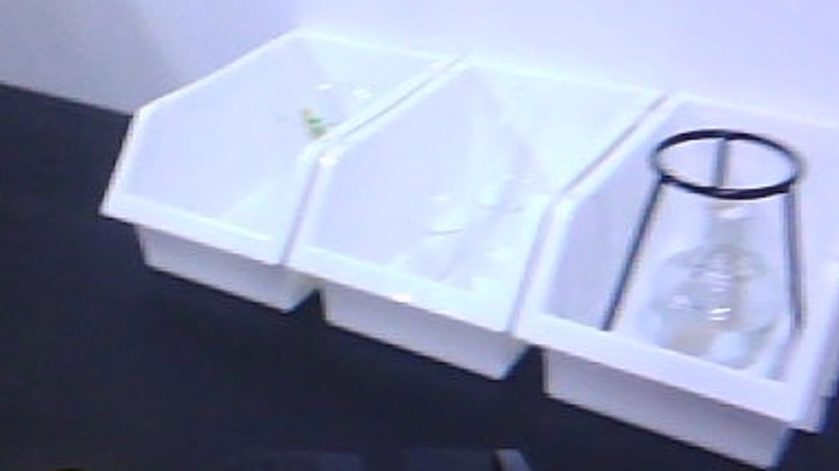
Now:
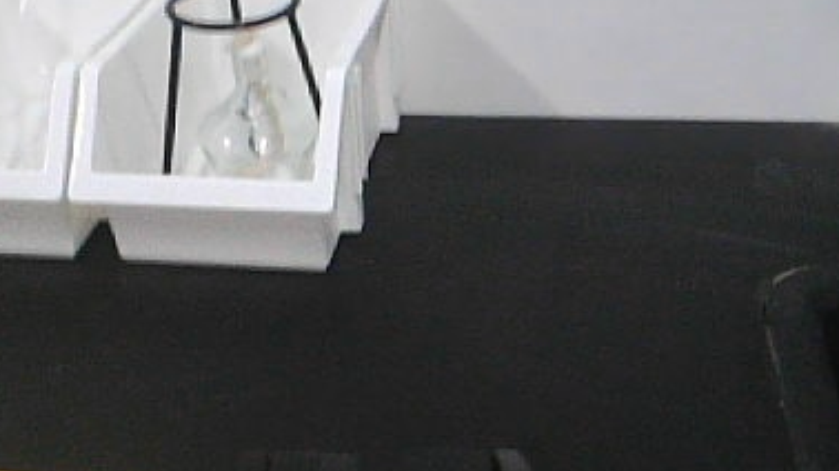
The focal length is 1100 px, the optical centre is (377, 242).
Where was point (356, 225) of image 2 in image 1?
[815, 427]
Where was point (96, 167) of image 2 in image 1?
[546, 309]
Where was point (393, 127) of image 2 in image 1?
out of view
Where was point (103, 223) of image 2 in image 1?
[535, 351]
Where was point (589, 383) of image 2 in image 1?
out of view
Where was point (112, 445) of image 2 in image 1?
out of view
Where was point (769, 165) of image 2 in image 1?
out of view
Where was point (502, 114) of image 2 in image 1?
out of view
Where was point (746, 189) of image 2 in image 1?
out of view
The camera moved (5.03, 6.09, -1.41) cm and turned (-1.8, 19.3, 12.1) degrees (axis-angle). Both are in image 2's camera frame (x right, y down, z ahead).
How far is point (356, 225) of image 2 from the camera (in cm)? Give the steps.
Match in image 1: (815, 427)
Lens distortion: small
Without the rotation = (815, 427) rotated by (1.8, -19.3, -12.1) degrees = (448, 328)
Shift in y = 328 − 225 = 103 px
Pixels from centre = 328 − 242 = 86 px
Depth = (focal length × move down − pixels from centre × move ahead) ÷ shift = (1100 × 6.09 − 86 × (-1.41)) ÷ 103 = (6699 − (-121.26)) ÷ 103 = 6820.26 ÷ 103 = 66.2 cm
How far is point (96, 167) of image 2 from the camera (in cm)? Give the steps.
Match in image 1: (546, 309)
Lens distortion: small
Without the rotation = (546, 309) rotated by (1.8, -19.3, -12.1) degrees = (181, 277)
Shift in y = 277 − 167 = 110 px
Pixels from centre = 277 − 242 = 35 px
Depth = (focal length × move down − pixels from centre × move ahead) ÷ shift = (1100 × 6.09 − 35 × (-1.41)) ÷ 110 = (6699 − (-49.35)) ÷ 110 = 6748.35 ÷ 110 = 61.3 cm
